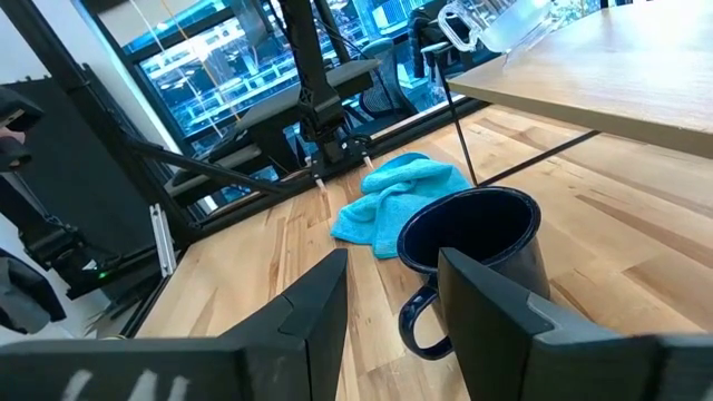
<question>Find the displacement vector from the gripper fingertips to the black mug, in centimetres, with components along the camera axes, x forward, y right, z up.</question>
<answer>(19.2, 8.8, 0.1)</answer>
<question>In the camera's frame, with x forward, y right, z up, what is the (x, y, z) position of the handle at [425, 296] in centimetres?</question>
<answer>(24.7, 4.2, -6.5)</answer>
